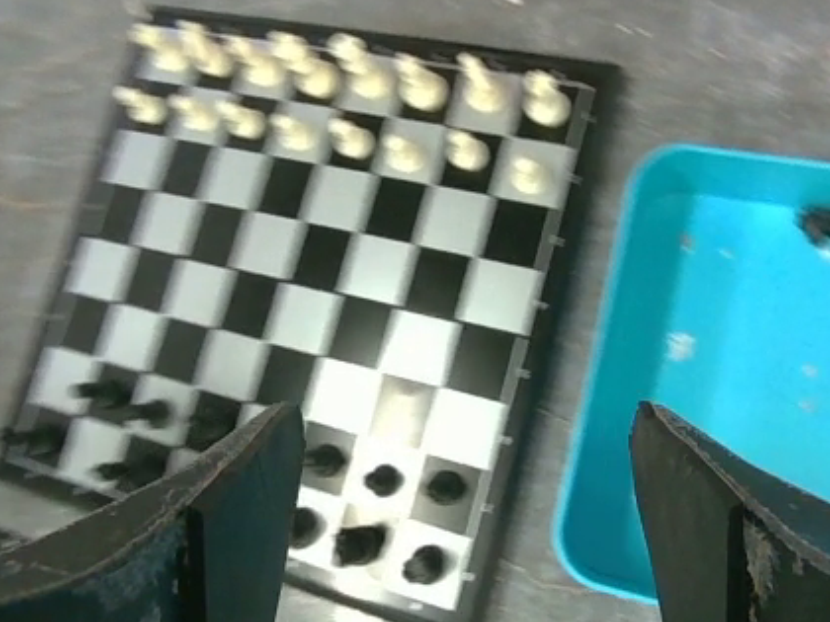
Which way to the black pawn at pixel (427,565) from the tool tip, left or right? Left.
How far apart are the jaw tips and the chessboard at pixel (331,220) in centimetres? 26.4 centimeters.
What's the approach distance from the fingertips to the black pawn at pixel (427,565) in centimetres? 5.6 centimeters.
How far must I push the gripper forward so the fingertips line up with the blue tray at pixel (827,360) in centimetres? 12.4 centimeters.
